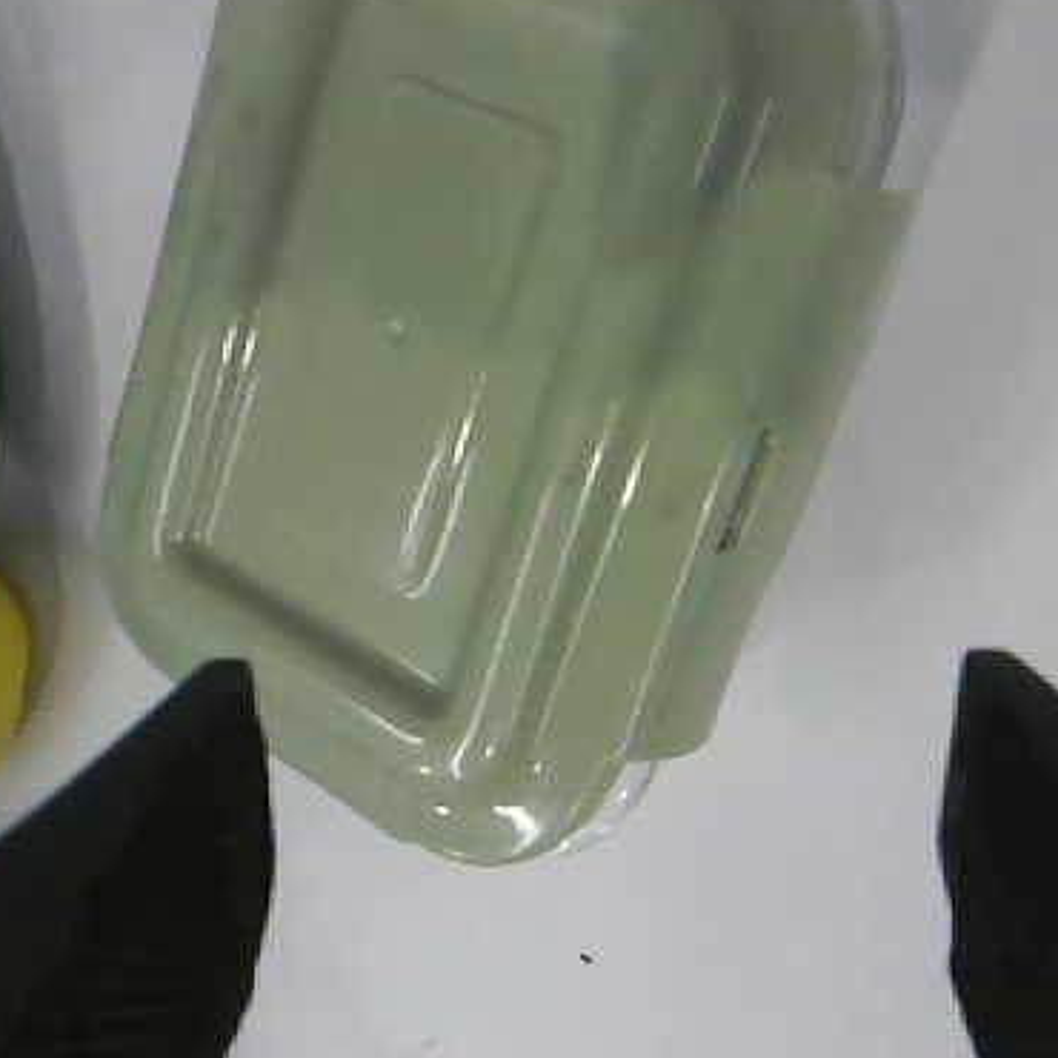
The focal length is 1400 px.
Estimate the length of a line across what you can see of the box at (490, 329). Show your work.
Real size ≈ 10.5 cm
Endpoints: (163, 237), (834, 427)
Apparent size = sqrt((834 - 163)^2 + (427 - 237)^2) = 697 px
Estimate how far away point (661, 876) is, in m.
0.250
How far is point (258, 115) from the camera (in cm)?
20.0
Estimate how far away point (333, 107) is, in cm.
19.4
